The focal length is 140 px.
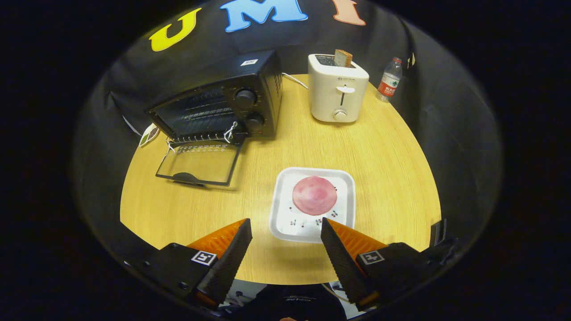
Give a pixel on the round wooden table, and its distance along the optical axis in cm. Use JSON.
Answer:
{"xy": [392, 169], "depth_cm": 25.8}

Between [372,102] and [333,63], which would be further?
[372,102]

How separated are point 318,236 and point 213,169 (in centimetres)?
27.9

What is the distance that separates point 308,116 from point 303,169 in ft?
0.642

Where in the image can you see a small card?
(150,134)

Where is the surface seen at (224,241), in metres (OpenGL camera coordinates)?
(-0.051, -0.071, -0.087)

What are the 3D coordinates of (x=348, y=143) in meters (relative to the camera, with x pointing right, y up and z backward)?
(0.136, 0.052, -0.313)

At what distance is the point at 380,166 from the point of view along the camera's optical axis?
10.45 inches

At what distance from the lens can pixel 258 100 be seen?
22.5 cm

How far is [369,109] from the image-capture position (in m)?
0.382

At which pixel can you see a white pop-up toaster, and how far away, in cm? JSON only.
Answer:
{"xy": [337, 89], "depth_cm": 24.8}

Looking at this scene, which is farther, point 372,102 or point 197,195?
point 372,102

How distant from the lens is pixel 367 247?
0.076 meters

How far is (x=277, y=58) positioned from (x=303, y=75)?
0.293 meters

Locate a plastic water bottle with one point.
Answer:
(389, 80)

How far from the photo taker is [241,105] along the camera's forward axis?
8.70 inches

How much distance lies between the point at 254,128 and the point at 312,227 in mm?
238

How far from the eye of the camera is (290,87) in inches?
18.70

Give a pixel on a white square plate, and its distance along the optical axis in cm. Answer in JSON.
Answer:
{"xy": [285, 214], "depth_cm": 23.6}

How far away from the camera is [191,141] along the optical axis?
0.317 metres

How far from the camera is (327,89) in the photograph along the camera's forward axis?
0.832ft

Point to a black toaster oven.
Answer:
(223, 104)
